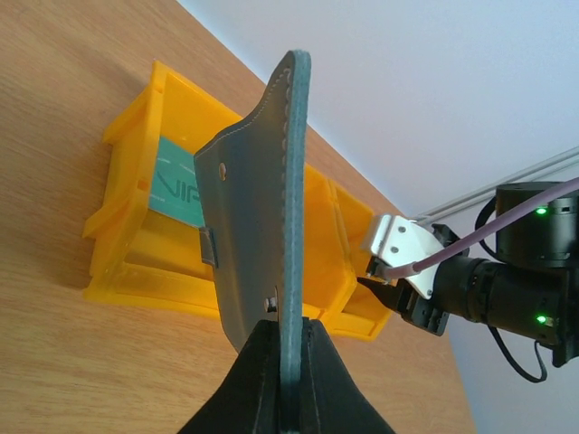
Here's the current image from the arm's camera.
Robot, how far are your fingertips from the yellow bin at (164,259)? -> 8.6 in
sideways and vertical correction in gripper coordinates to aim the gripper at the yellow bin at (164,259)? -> 4.1 in left, 3.5 in down
